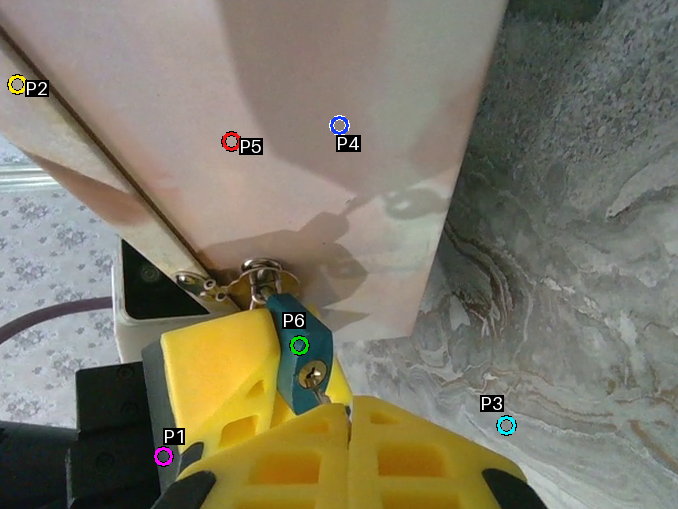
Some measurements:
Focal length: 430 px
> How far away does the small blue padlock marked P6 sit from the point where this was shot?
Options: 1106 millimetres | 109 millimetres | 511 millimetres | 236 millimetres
109 millimetres
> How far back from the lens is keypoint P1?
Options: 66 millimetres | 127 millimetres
127 millimetres
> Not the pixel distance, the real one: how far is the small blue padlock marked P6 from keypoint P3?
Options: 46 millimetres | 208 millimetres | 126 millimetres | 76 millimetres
126 millimetres
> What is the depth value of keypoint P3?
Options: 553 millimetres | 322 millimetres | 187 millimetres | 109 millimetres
187 millimetres
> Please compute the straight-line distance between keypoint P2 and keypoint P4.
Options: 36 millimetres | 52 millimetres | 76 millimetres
52 millimetres
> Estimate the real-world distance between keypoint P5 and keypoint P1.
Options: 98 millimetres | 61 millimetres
98 millimetres
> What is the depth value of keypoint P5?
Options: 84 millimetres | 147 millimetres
84 millimetres
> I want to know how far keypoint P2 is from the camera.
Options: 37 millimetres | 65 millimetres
65 millimetres
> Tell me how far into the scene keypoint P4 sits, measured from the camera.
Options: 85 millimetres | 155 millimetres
85 millimetres
